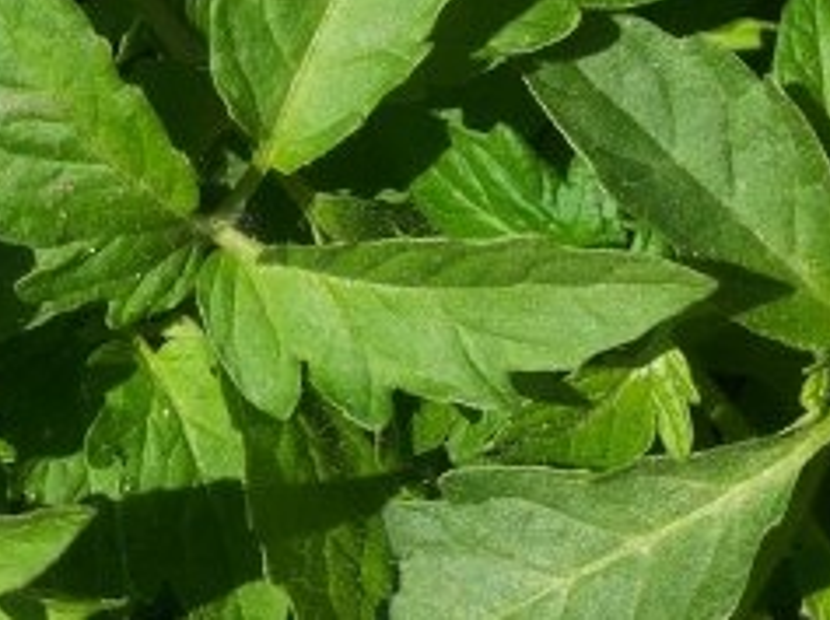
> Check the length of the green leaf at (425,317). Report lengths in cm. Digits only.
5.4
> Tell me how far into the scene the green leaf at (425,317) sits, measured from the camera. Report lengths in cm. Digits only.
37.0
